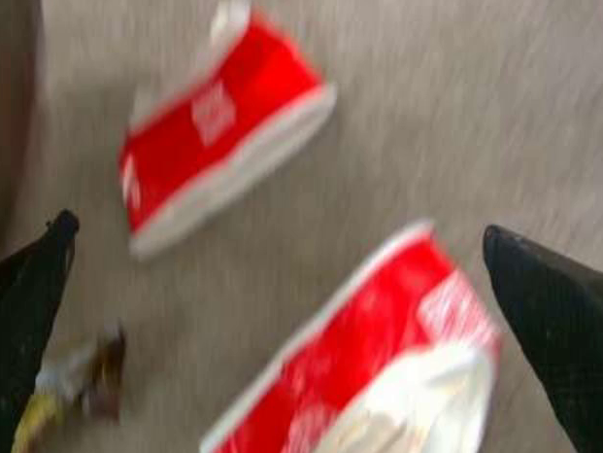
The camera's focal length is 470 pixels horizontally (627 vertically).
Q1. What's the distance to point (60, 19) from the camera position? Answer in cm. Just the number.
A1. 38.1

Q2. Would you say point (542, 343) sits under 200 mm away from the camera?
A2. Yep

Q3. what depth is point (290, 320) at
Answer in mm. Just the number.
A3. 292

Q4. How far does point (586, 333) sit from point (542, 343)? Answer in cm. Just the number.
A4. 1.4

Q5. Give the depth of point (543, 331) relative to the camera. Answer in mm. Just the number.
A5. 106

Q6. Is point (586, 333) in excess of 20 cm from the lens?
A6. Nope

